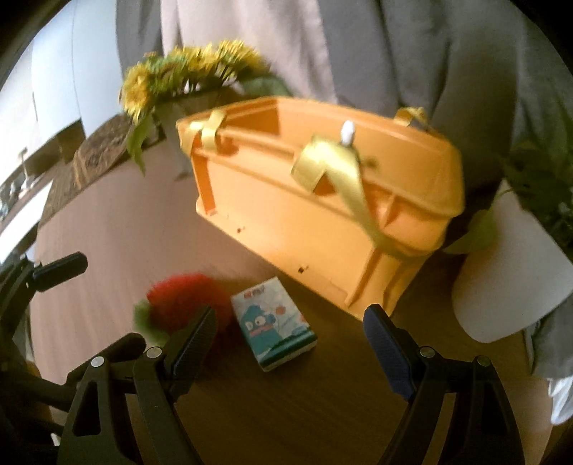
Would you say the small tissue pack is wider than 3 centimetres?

yes

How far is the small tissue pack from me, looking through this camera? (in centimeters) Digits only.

16.8

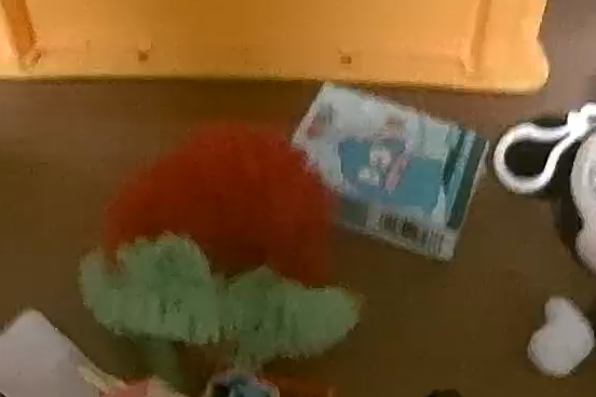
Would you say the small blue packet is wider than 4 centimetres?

yes

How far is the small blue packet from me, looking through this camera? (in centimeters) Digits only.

23.6

